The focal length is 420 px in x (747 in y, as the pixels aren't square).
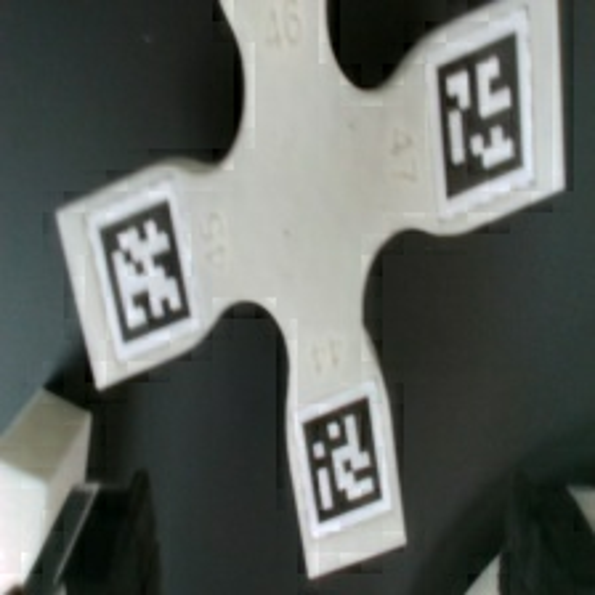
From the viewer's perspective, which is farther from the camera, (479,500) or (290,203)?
(479,500)

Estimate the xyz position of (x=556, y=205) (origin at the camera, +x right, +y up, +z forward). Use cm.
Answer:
(9.0, 1.7, 14.9)

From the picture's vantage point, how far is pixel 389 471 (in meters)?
0.122

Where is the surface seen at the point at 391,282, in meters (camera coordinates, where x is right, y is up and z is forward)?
(0.033, 0.002, 0.155)

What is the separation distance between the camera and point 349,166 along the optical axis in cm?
10.8

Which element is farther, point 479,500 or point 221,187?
point 479,500

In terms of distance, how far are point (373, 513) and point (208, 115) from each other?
0.300ft

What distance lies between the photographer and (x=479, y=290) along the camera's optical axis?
155 mm

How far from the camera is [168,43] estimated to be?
0.142 meters

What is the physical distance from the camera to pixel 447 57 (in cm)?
10.4

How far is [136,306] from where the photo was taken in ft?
0.376

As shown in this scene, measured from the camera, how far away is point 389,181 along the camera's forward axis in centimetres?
10.8

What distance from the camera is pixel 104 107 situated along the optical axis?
0.146 meters

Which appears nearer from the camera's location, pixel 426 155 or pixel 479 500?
pixel 426 155

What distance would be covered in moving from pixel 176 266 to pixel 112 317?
0.065ft

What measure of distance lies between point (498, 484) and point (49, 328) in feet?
0.583

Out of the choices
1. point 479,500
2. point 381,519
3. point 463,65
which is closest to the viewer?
point 463,65

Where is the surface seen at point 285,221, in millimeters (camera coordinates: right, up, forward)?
(-4, 10, 110)

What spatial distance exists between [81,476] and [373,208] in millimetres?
129

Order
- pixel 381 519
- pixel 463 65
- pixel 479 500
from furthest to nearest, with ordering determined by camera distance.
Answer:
pixel 479 500, pixel 381 519, pixel 463 65

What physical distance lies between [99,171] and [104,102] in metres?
0.014

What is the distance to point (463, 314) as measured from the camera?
15.6 centimetres
